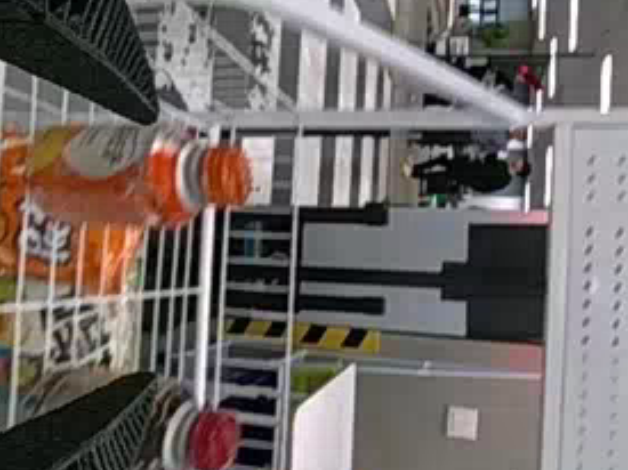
Need depth of the red cap located at (213, 441) from the camera. Round it.
1 foot.

Compare the depth of the spot at pixel (350, 245) and the spot at pixel (339, 208); which is closer to the camera?
The spot at pixel (339, 208).

Where along the depth axis is the spot at pixel (329, 331), counting from the camera? Round it.
7 feet.

